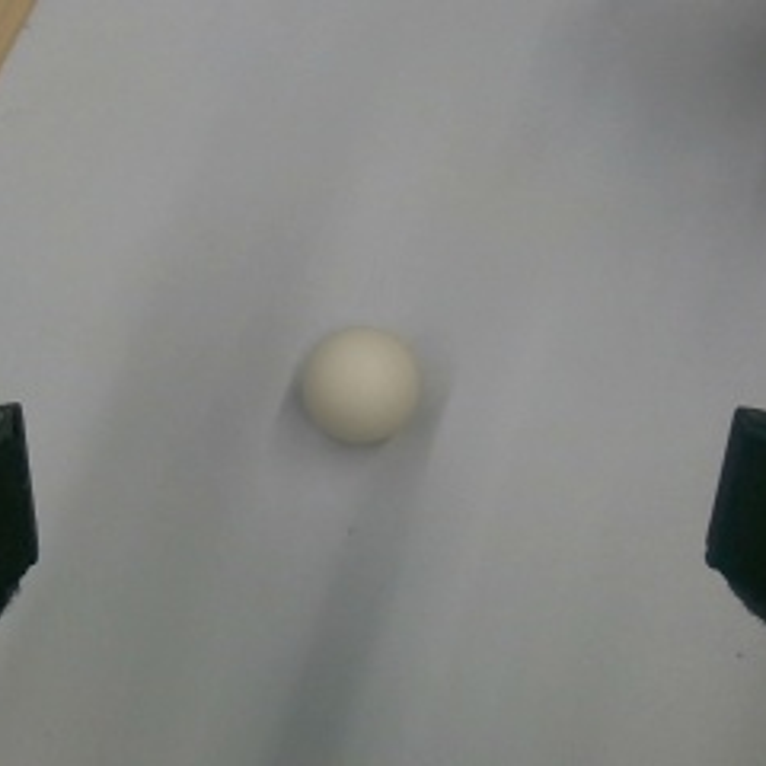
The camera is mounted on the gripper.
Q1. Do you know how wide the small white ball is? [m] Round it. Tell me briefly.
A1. Just about 0.04 metres.

